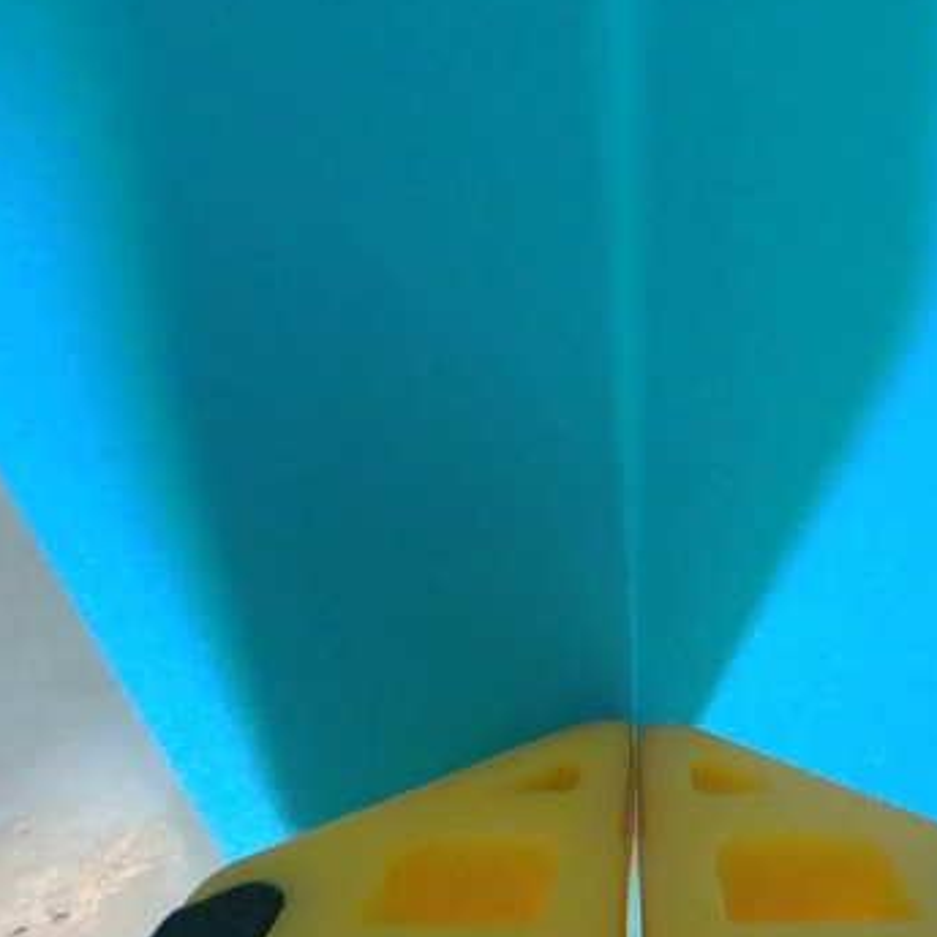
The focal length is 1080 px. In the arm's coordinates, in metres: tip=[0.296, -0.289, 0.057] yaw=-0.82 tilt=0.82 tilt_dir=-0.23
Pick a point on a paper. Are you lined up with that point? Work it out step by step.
Paper: at (456, 186)
Going straight down, the gripper lands at: (424, 680)
Offset right in the image ≈ 0.005 m
Offset up in the image ≈ 0.055 m
Image right, in the arm's axes = (cos(yaw), sin(yaw)) = (cos(-0.82), sin(-0.82)) = (0.682, -0.731)
Image up, in the arm's axes = (-sin(yaw), cos(yaw)) = (0.731, 0.682)
Move = offset right × image right + offset up × image up = 0.005 × (0.682, -0.731) + 0.055 × (0.731, 0.682) = (0.044, 0.034) m
Target = tip + move = (0.296, -0.289) + (0.044, 0.034) = (0.340, -0.255) m
Length of the move = √(0.044² + 0.034²) = 0.056 m
Lined up (within 0.02 m)? 0.056 ≥ 0.02, so no
